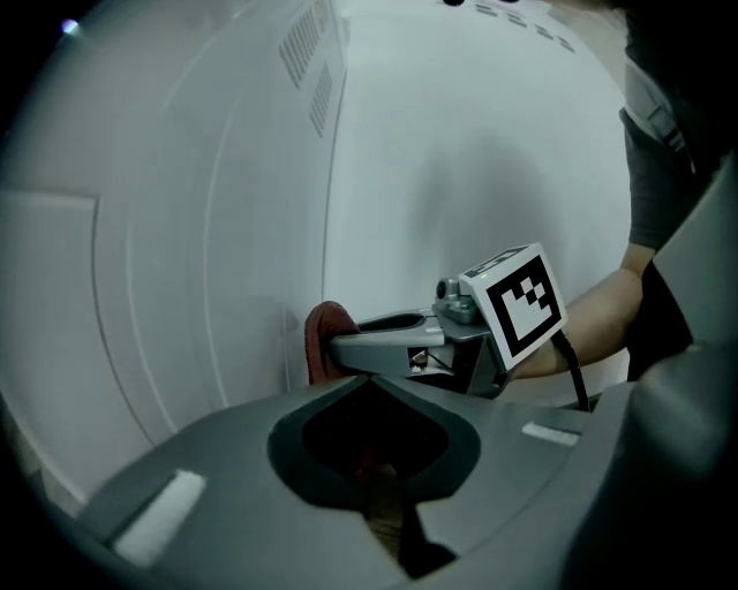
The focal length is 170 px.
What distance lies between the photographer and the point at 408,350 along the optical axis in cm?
11.2

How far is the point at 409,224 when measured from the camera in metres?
0.246

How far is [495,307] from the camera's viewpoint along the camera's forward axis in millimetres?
98

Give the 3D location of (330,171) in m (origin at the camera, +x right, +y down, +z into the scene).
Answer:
(-0.061, -0.192, 0.234)

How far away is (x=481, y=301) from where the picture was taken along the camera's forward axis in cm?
10.0

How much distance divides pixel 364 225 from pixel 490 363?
0.230 metres

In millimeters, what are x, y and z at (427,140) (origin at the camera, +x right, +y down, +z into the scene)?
(93, -249, 218)

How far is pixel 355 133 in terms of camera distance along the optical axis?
21.9cm

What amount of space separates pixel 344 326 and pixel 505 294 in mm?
124

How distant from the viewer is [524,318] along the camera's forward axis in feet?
0.305

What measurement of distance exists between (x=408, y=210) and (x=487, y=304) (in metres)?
0.196

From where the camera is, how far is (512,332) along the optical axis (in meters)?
0.095

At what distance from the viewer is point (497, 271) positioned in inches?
3.80

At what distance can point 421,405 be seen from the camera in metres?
0.062

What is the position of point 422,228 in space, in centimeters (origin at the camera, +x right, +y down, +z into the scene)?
(8.0, -9.9, 24.7)
